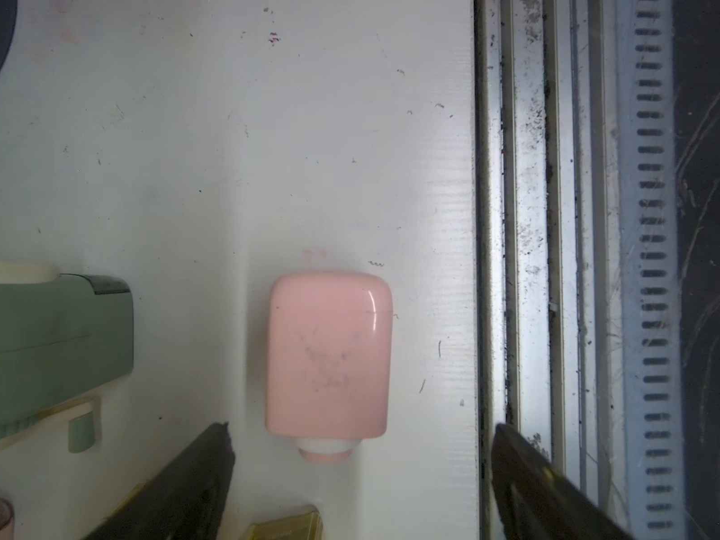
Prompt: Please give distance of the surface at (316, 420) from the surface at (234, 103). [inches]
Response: About 7.5 in.

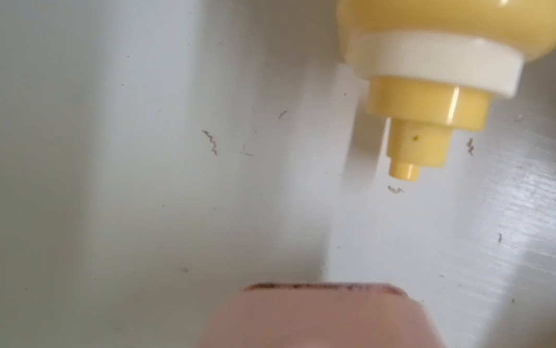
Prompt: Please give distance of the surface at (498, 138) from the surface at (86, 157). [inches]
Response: About 6.7 in.

